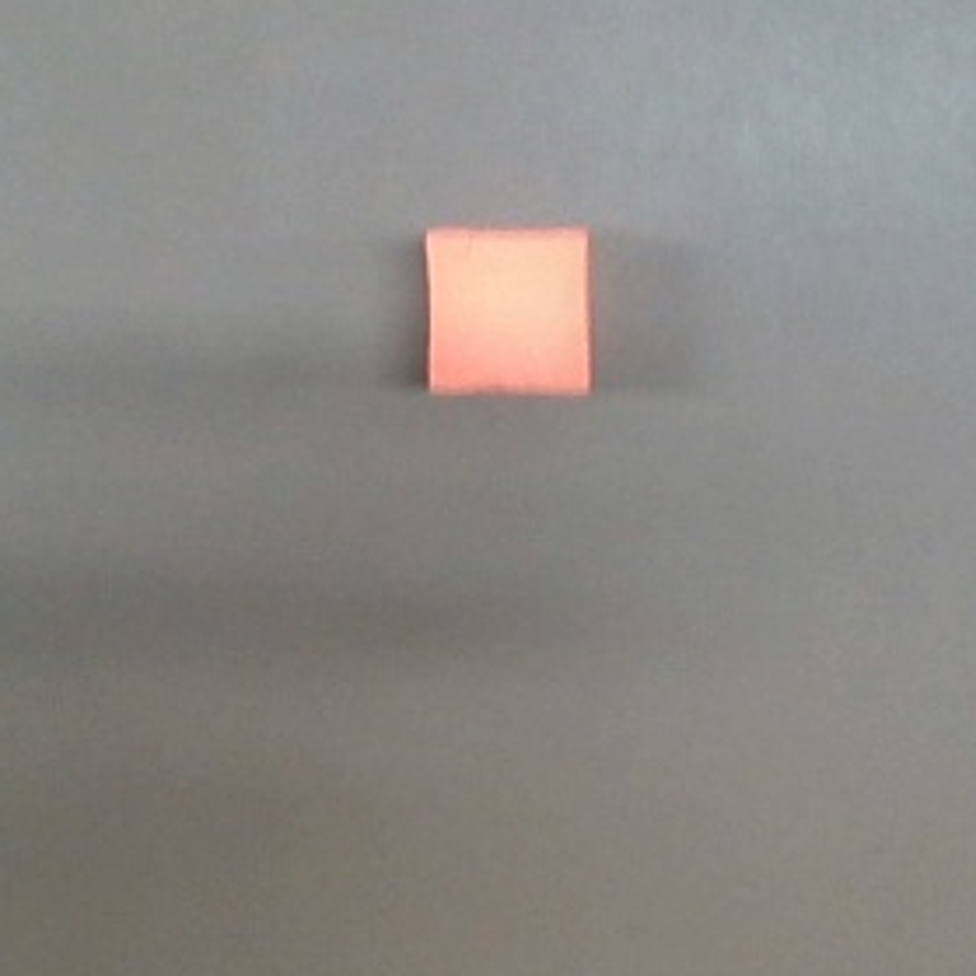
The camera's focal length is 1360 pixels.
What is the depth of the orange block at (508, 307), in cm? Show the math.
True size ≈ 6.1 cm
Edge pixels: (508, 232), (508, 390)
Apparent size = 390 - 232 = 158 px
Depth = focal length · true size / apparent size = 1360 · 6.1 / 158 = 52.5 cm
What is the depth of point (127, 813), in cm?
63.5
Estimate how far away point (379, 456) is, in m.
0.59
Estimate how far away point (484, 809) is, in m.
0.63
